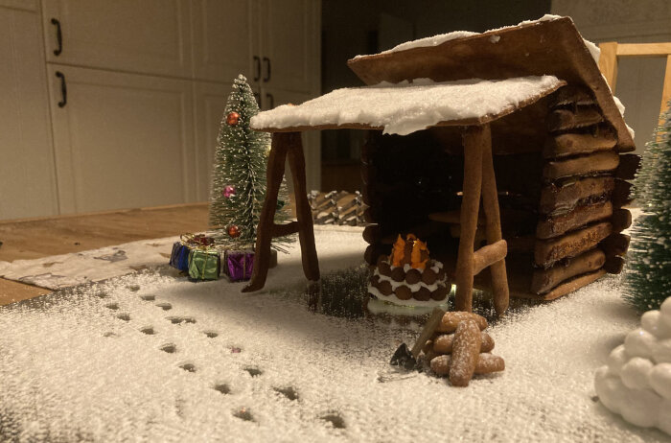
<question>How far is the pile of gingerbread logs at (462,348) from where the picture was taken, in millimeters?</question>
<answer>297 millimeters.</answer>
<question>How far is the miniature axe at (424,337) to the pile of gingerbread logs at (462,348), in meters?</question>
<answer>0.02 meters.</answer>
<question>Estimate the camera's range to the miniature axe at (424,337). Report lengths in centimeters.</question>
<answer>31 centimeters.</answer>
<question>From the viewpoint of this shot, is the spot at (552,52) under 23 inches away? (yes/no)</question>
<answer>Yes.</answer>
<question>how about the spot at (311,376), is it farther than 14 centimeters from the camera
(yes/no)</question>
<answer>Yes.</answer>
